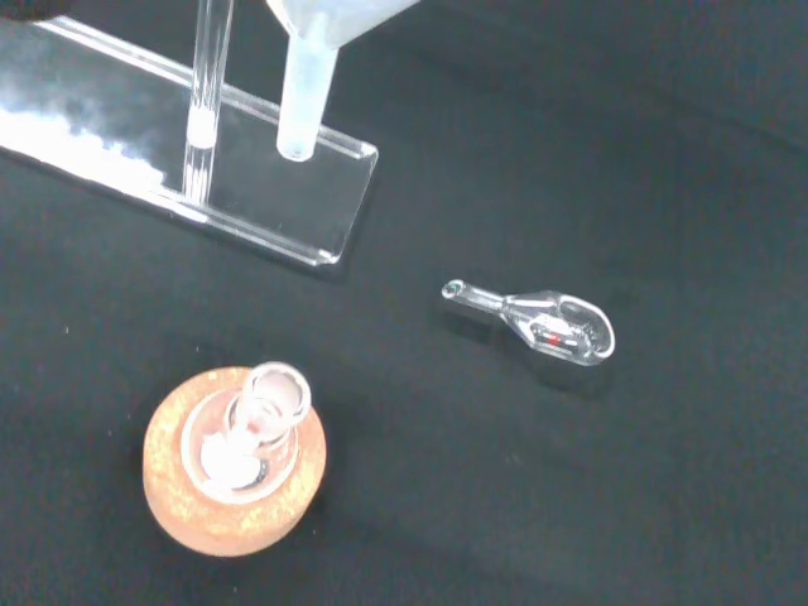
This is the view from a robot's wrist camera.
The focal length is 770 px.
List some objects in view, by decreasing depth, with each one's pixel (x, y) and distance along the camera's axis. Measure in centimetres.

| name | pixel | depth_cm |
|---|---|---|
| clear glass flask | [557, 325] | 45.7 |
| clear acrylic stand | [76, 99] | 44.6 |
| clear glass flask | [239, 446] | 33.0 |

